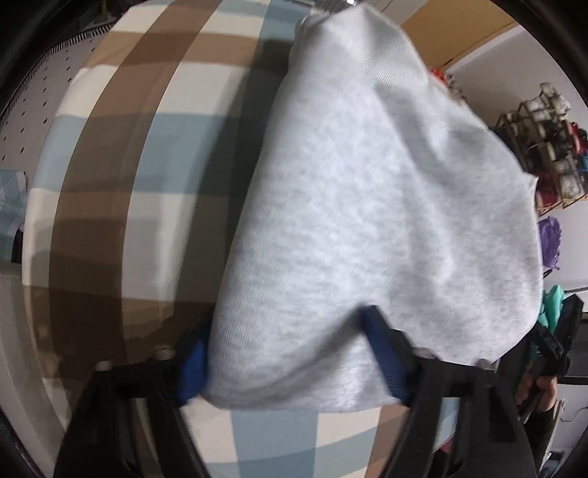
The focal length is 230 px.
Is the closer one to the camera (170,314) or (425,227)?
(170,314)

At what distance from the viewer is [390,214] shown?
0.455ft

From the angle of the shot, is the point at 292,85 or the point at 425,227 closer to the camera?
the point at 292,85

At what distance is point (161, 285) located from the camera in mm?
104

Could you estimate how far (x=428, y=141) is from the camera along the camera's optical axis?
16.1 cm

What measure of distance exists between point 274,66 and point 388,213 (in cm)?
15.8

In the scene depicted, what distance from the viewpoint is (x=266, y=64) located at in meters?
0.15

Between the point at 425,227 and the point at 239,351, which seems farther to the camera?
the point at 425,227

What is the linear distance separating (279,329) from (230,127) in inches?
4.94

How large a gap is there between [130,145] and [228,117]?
68mm

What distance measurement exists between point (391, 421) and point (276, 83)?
30.5 centimetres

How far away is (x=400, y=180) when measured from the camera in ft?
0.47

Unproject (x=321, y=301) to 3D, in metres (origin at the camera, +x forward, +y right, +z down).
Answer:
(0.111, 0.014, 0.025)

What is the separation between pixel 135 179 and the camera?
0.342ft

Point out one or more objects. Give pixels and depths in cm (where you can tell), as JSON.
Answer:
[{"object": "checked cloth", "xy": [121, 191], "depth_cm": 10.1}, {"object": "grey sweatshirt", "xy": [368, 206]}]

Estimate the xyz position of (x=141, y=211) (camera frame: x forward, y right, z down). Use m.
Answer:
(0.105, -0.084, -0.022)

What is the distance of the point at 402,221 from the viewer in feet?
0.47

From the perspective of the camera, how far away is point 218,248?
117mm
